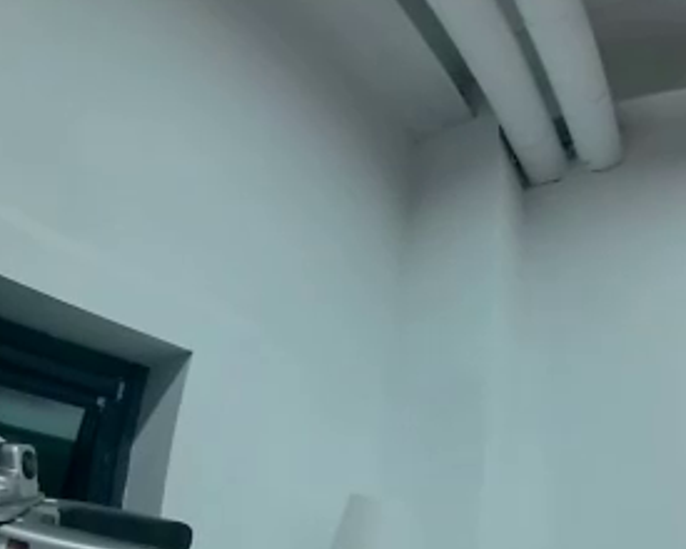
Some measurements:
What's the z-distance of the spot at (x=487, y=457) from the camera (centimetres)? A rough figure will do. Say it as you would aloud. Eighty centimetres
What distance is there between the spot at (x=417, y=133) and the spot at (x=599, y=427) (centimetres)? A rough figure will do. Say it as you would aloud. One hundred forty-one centimetres
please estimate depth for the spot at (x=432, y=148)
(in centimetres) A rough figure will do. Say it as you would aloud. One hundred sixty-one centimetres
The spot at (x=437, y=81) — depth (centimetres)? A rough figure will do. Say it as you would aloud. One hundred forty-eight centimetres
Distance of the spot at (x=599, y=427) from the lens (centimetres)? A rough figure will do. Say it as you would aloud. Seventy-eight centimetres
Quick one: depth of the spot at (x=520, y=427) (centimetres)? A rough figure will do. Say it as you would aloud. Ninety-three centimetres
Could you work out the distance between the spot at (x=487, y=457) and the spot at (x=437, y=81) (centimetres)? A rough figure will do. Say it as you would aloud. One hundred forty centimetres
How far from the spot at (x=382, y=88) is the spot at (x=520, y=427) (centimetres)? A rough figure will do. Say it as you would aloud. One hundred thirty-nine centimetres
